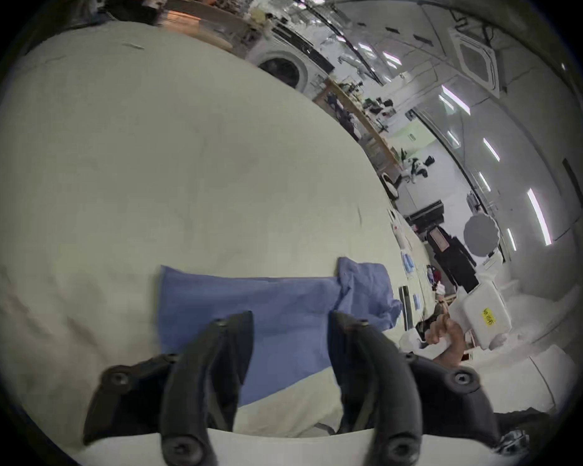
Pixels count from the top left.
Estimate how far from the lens the spot at pixel (146, 229) is. A rough figure will do. Write numbers in words.
Answer:
Thirteen centimetres.
Give me the direct distance from the spot at pixel (401, 157) to the spot at pixel (215, 177). A rough figure will do. Write numbers in words.
Answer:
Four hundred forty-three centimetres.
Of the spot at pixel (215, 177) and the spot at pixel (131, 213), is the latter farther from the camera?
Answer:
No.
Find which of the spot at pixel (401, 157) and the spot at pixel (225, 227) lies farther from the camera.
Answer:
The spot at pixel (401, 157).
What depth would a depth sensor at the camera report for the spot at pixel (247, 235)? A rough figure will do. Write numbers in words.
Answer:
Twenty-two centimetres.
How far into the scene is the spot at pixel (289, 290), counting from the camera? A rough figure will do. Write numbers in words.
Answer:
Twenty-two centimetres.
how far the spot at pixel (289, 290) from the spot at pixel (225, 227)
A rough figure will do. Write numbers in words.
Answer:
Eleven centimetres.
